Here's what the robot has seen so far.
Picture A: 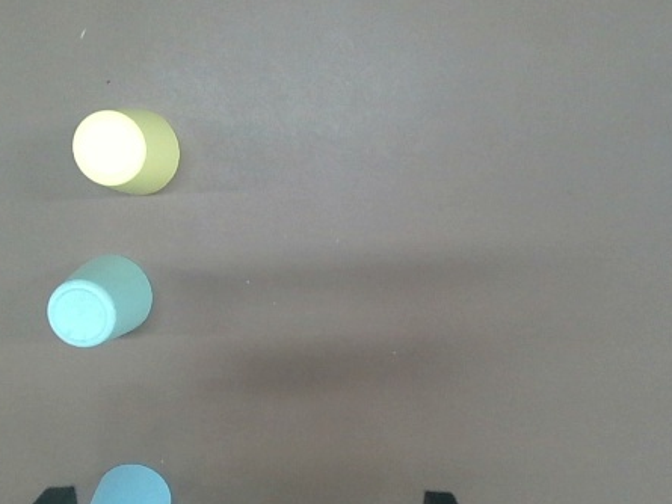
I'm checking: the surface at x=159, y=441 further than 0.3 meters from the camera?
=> yep
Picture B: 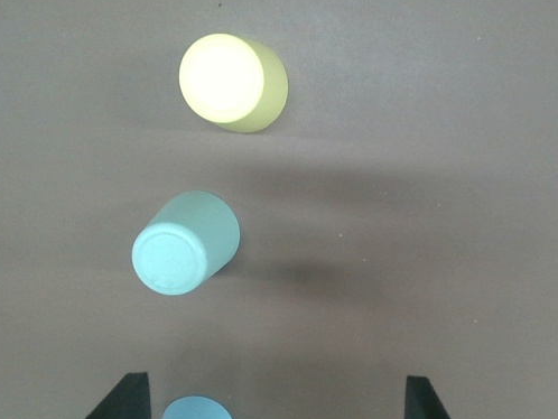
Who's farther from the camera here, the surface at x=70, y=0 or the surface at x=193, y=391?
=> the surface at x=193, y=391
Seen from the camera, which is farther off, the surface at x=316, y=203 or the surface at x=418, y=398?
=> the surface at x=316, y=203
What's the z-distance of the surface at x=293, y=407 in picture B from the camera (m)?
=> 0.433 meters
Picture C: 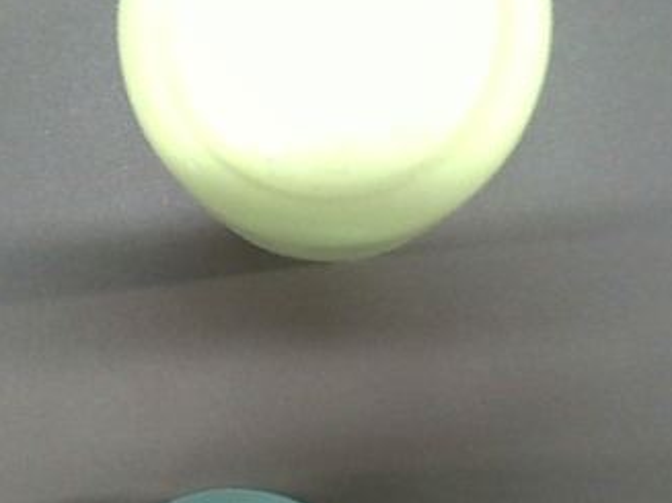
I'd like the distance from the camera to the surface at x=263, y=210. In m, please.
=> 0.105 meters
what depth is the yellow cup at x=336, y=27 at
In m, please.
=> 0.100 meters
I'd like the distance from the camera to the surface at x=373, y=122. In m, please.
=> 0.102 meters
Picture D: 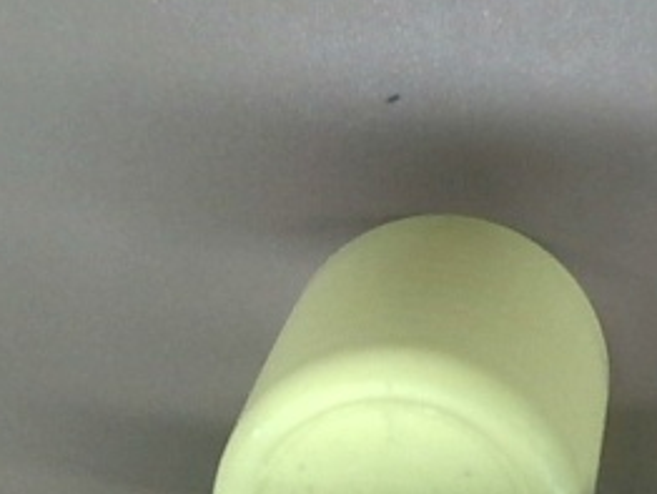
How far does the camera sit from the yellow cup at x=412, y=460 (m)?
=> 0.140 meters
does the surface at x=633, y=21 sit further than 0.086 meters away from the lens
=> yep
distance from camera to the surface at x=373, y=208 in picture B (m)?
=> 0.381 meters
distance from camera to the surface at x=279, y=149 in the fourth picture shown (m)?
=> 0.222 meters
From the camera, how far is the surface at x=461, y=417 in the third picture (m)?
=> 0.191 meters
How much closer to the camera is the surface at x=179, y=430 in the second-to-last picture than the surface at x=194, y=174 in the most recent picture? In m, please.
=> 0.038 meters
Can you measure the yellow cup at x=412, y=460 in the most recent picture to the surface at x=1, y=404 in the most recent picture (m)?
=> 0.139 meters
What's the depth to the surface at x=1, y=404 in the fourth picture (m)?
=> 0.247 meters
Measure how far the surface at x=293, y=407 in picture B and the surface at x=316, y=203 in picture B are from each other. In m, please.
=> 0.213 meters
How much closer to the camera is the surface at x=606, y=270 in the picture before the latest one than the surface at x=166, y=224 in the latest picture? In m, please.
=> 0.042 meters
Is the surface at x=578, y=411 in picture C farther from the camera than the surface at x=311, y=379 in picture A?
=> nope
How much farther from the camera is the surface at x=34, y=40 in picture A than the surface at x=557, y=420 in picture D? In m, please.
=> 0.359 meters
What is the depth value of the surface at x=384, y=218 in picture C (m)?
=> 0.106 meters
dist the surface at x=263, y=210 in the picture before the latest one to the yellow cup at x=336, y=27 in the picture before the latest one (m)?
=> 0.025 meters
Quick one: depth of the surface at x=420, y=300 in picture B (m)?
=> 0.395 meters
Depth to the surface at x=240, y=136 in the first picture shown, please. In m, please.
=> 0.524 meters
